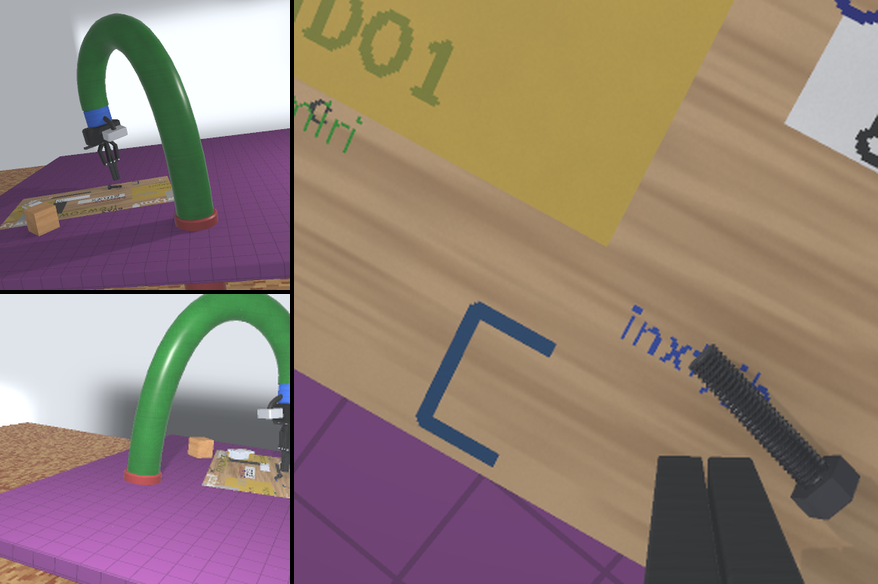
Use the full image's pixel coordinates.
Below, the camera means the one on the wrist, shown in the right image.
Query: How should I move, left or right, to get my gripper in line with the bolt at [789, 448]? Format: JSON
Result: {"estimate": "right"}
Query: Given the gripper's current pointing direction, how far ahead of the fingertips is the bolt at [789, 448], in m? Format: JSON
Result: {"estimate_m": 0.013}
